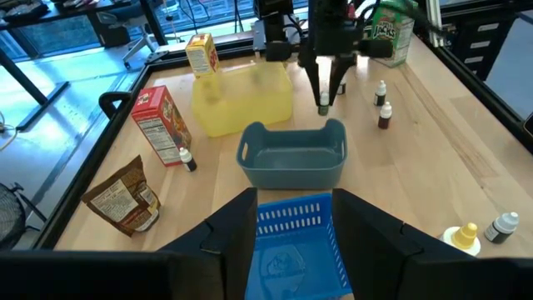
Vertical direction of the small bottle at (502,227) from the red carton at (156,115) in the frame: down
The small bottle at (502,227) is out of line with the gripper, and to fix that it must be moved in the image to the left.
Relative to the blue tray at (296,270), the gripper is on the left.
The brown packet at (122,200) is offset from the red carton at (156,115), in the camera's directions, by 2.3 cm left, 11.9 cm down and 5.2 cm back.
